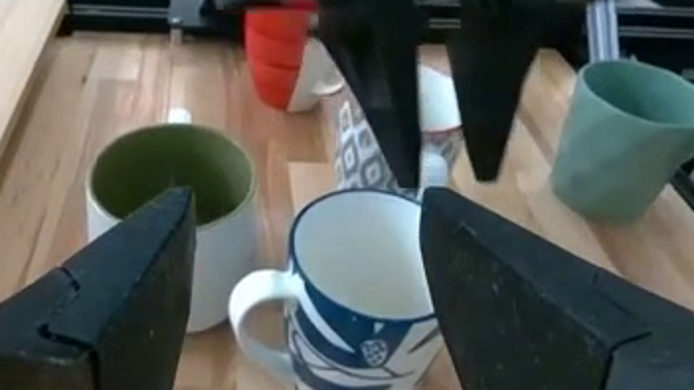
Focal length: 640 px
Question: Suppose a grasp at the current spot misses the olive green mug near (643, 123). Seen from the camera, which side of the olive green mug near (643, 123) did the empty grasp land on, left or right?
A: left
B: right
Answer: A

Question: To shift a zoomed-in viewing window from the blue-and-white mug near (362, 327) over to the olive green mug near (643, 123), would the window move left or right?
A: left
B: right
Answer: B

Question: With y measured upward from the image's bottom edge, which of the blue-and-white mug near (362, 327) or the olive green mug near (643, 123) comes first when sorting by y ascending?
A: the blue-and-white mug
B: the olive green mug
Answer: A

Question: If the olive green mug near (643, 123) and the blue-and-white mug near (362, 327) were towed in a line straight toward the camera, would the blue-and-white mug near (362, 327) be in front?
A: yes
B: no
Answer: A

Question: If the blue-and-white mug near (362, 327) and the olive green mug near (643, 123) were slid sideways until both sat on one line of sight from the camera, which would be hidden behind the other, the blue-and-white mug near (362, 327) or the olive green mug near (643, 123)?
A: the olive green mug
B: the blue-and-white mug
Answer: A

